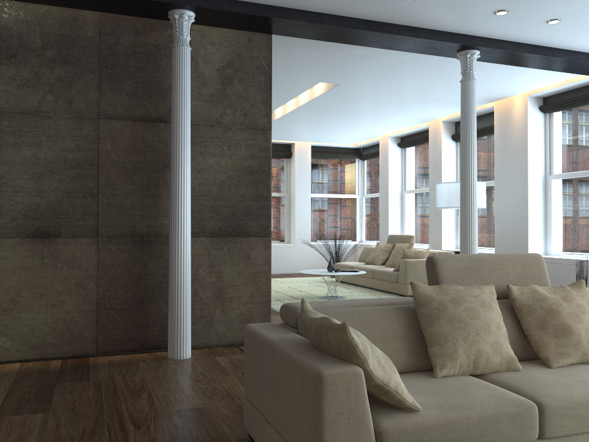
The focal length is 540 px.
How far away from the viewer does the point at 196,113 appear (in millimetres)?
4847

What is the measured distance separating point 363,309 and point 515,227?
6.18 meters

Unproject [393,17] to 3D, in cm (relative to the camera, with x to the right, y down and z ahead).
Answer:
(90, -185, 493)

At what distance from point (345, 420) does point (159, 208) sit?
319 centimetres

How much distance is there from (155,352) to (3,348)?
1.19 metres

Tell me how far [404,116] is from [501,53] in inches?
150

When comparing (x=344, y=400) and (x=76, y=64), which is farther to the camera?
(x=76, y=64)

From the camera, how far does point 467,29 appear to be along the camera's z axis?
5246mm

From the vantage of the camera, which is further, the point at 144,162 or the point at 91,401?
the point at 144,162

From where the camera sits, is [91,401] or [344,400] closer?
[344,400]

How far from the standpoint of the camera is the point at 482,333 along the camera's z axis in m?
2.67

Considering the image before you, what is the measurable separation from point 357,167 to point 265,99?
8.53 metres

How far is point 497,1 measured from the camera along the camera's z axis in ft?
15.0

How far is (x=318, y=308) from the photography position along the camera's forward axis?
276cm

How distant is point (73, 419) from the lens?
121 inches

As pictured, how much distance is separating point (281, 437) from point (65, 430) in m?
1.34

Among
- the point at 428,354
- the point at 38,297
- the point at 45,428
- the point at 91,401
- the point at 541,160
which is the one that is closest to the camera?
the point at 428,354

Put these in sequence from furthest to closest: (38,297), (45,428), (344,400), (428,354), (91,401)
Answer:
(38,297), (91,401), (45,428), (428,354), (344,400)

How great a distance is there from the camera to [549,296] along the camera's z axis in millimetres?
3003

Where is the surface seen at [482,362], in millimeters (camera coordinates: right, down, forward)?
(905, 681, 2636)

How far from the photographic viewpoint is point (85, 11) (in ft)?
14.8

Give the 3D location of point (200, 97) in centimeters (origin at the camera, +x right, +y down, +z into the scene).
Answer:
(-85, -111, 486)

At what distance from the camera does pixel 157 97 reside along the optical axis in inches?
186
